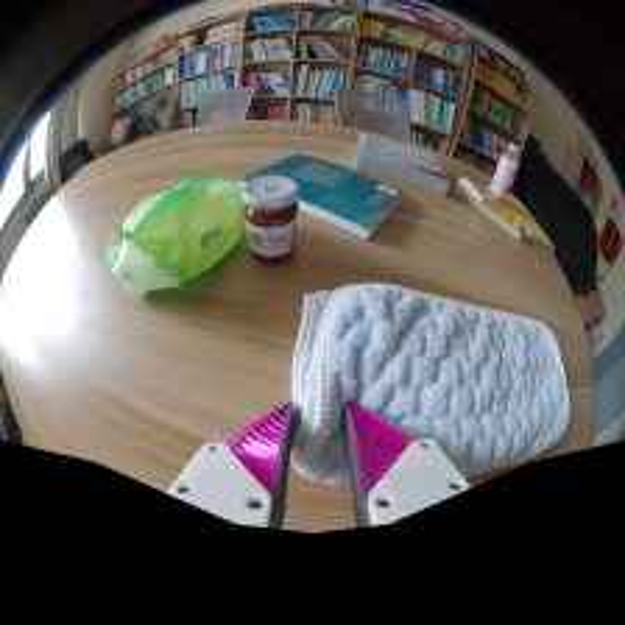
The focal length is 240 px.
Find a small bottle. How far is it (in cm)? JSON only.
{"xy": [272, 210], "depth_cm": 21.4}
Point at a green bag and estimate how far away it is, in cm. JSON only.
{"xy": [171, 238], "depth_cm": 22.0}
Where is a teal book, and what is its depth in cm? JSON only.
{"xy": [355, 202], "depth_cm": 33.7}
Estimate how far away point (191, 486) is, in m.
0.063
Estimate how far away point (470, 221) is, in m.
0.398
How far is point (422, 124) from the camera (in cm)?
118.0
